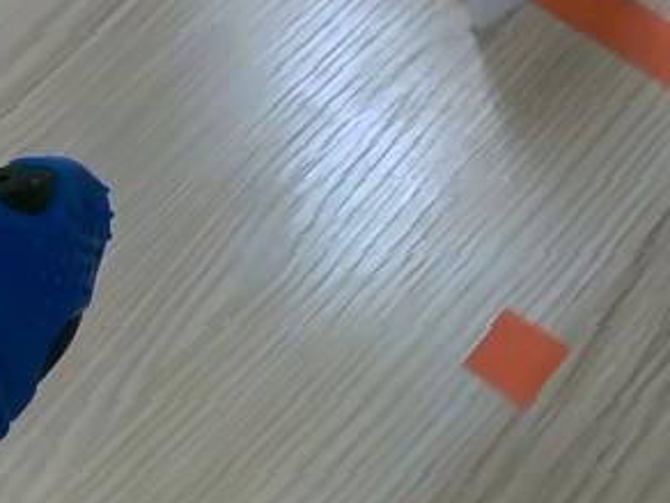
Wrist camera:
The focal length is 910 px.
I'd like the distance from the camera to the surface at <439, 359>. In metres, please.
0.243 m.
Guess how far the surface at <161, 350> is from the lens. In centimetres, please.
25.8 cm.
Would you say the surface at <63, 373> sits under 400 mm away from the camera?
Yes.
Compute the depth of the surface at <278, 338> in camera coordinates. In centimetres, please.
25.3 cm.
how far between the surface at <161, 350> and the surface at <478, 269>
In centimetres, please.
9.1 cm.
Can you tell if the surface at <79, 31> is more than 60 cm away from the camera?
No.
